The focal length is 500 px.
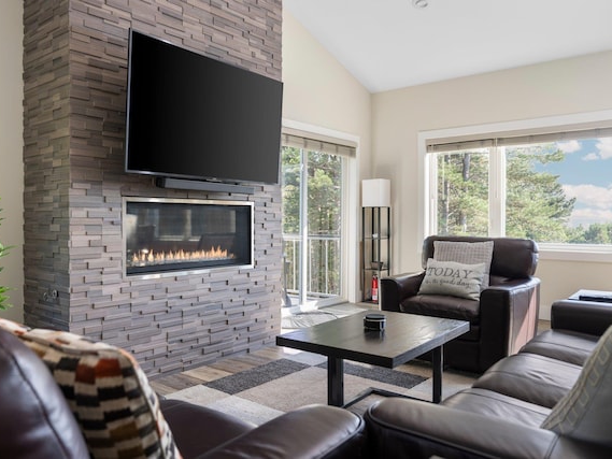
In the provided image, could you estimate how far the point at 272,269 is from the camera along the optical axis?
414 cm

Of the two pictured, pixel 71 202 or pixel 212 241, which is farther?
pixel 212 241

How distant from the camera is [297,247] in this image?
212 inches

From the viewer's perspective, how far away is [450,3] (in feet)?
14.5

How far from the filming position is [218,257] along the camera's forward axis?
371 centimetres

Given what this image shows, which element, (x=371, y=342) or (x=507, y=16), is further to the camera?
(x=507, y=16)

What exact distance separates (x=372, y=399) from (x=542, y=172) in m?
3.52

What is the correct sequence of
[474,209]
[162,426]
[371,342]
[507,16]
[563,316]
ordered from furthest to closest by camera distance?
1. [474,209]
2. [507,16]
3. [563,316]
4. [371,342]
5. [162,426]

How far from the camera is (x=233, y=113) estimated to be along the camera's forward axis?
3545 mm

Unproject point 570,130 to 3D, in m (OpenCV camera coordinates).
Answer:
(2.56, -0.96, 4.93)

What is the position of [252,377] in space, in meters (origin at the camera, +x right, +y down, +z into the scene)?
(-0.35, 0.97, 3.27)

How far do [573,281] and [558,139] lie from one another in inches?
55.2

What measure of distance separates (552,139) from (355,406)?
367 centimetres

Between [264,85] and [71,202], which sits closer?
[71,202]

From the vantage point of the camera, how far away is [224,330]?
370cm

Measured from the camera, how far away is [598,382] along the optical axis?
1089 mm

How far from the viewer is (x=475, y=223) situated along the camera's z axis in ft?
18.5

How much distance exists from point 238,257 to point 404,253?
275 centimetres

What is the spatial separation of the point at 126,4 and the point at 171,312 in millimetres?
1974

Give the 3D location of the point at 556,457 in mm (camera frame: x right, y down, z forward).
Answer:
(514, 468, 1042)

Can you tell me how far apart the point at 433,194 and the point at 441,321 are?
3274 millimetres

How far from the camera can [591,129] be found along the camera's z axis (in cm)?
484

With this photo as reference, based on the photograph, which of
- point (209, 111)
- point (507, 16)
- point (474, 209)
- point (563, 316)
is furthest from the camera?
point (474, 209)
